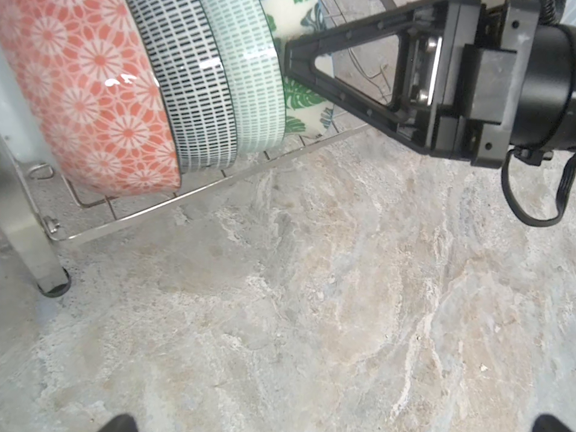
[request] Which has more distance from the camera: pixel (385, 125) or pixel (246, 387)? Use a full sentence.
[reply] Between pixel (385, 125) and pixel (246, 387), the one that lies farther from the camera is pixel (246, 387).
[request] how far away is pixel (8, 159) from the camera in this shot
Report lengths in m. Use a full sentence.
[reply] The distance from the camera to pixel (8, 159) comes out to 0.152 m.
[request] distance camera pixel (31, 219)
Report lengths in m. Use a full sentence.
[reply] The range from the camera to pixel (31, 219) is 0.169 m.
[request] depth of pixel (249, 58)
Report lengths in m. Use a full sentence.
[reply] Pixel (249, 58) has a depth from the camera of 0.187 m.
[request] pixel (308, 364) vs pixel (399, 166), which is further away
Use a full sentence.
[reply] Comparing pixel (308, 364) with pixel (399, 166), the object at greater depth is pixel (399, 166).
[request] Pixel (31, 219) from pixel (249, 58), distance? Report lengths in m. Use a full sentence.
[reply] Going straight from pixel (31, 219) to pixel (249, 58) covers 0.106 m.
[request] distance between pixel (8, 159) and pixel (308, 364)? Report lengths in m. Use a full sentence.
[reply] The real-world distance between pixel (8, 159) and pixel (308, 364) is approximately 0.220 m.
